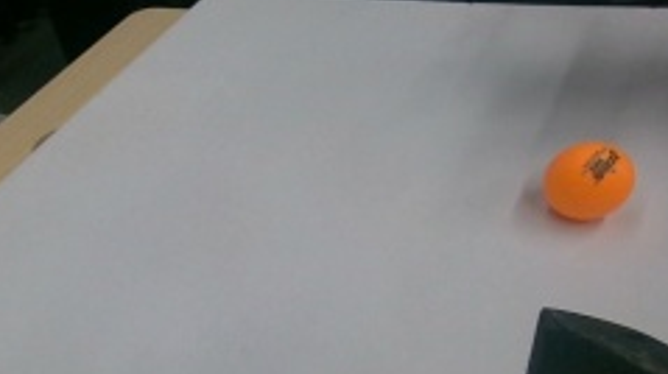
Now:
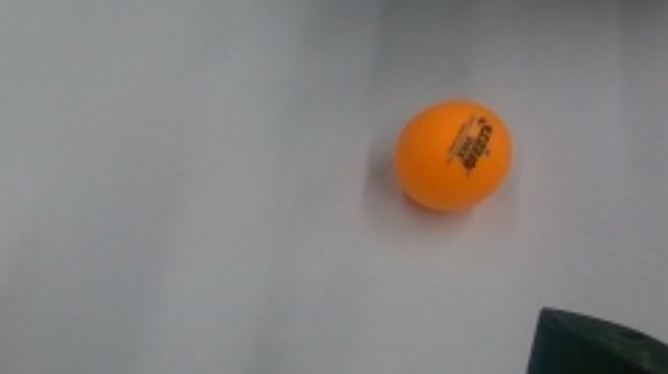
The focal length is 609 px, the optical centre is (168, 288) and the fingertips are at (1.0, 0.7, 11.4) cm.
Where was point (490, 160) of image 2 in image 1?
[616, 176]
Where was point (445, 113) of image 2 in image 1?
[585, 146]
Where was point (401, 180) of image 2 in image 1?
[546, 195]
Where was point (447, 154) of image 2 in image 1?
[582, 168]
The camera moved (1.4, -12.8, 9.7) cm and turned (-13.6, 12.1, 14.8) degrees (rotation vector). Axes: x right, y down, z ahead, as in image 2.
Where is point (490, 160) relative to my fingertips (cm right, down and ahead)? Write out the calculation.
Same point in image 1: (616, 176)
Lens distortion: small
With the camera's turn undone = (616, 176) rotated by (13.6, -12.1, -14.8) degrees = (415, -54)
Disparity in y = -54 - 160 = -214 px
Pixels from centre = -54 - 288 = -342 px
Depth = (focal length × move down - pixels from centre × move ahead) / disparity = (609 × (-12.8) - (-342) × 9.7) / (-214) = (-7795.2 - (-3317.4)) / (-214) = -4477.8 / (-214) = 20.9 cm
Right of the camera = (x - centre x) × depth / focal length = (490 - 168) × 20.9 / 609 = 11.1 cm
Down from the camera = (y - centre y) × depth / focal length = (160 - 288) × 20.9 / 609 = -4.4 cm
Offset = (right, down, depth) - fingertips = (11.1, -4.4, 20.9) - (1.0, 0.7, 11.4) = (10.1, -5.1, 9.5) cm
Between the fingers? no
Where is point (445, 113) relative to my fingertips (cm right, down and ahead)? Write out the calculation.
Same point in image 1: (585, 146)
Lens distortion: small
With the camera's turn undone = (585, 146) rotated by (13.6, -12.1, -14.8) degrees = (384, -81)
Disparity in y = -81 - 113 = -194 px
Pixels from centre = -81 - 288 = -369 px
Depth = (focal length × move down - pixels from centre × move ahead) / disparity = (609 × (-12.8) - (-369) × 9.7) / (-194) = (-7795.2 - (-3579.3)) / (-194) = -4215.9 / (-194) = 21.7 cm
Right of the camera = (x - centre x) × depth / focal length = (445 - 168) × 21.7 / 609 = 9.9 cm
Down from the camera = (y - centre y) × depth / focal length = (113 - 288) × 21.7 / 609 = -6.2 cm
Offset = (right, down, depth) - fingertips = (9.9, -6.2, 21.7) - (1.0, 0.7, 11.4) = (8.9, -6.9, 10.3) cm
Between the fingers? no
